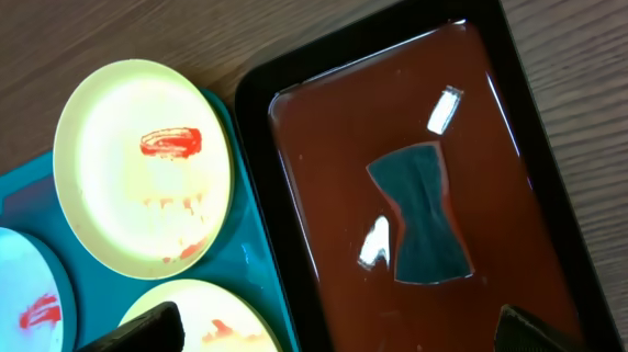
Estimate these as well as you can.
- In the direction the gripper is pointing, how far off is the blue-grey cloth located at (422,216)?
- 134 mm
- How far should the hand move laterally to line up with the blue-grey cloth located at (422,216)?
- 55 mm to the right
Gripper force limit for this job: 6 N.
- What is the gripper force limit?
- The gripper force limit is 6 N.
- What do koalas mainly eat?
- Koalas mainly eat eucalyptus leaves.
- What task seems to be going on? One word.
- Cleaning
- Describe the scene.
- A black-rimmed tray with a dark reddish-brown inside sits on a wooden surface, holding a dark teal piece that looks like cloth and two small whitish patches. To its left, round pale dishes with red smears rest on a blue surface. Dark gripper tips show at the bottom edge.
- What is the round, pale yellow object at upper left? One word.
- Plate
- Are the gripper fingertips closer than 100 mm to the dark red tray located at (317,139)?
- No
